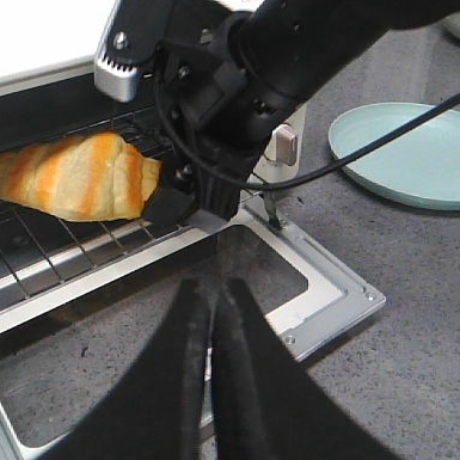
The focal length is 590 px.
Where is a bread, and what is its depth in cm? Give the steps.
Pixel: (77, 178)
Edge pixels: (68, 136), (68, 220)
Size in pixels = 220 - 136 = 84 px
Physical size ≈ 6.1 cm
Depth = focal length · physical size / size in pixels = 590 · 6.1 / 84 = 42.8 cm
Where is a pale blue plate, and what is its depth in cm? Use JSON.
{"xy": [457, 163], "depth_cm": 63.0}
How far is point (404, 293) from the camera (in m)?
0.472
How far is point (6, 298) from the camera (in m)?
0.399
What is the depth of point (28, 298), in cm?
40.2
